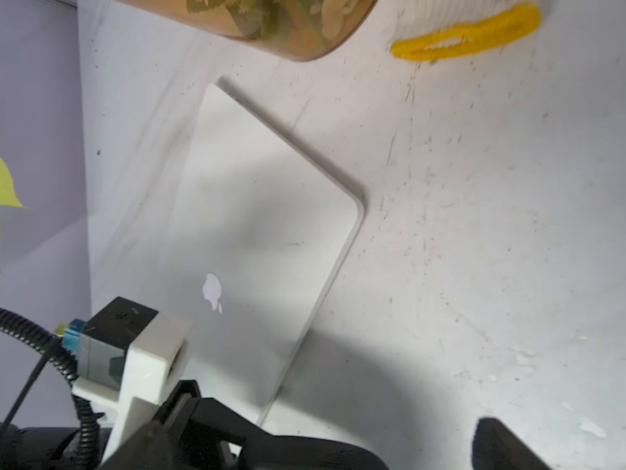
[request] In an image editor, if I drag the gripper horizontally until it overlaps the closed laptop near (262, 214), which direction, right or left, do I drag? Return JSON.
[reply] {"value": "left"}
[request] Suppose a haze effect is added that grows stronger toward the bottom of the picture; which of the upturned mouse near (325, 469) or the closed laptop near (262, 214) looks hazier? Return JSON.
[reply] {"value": "the upturned mouse"}
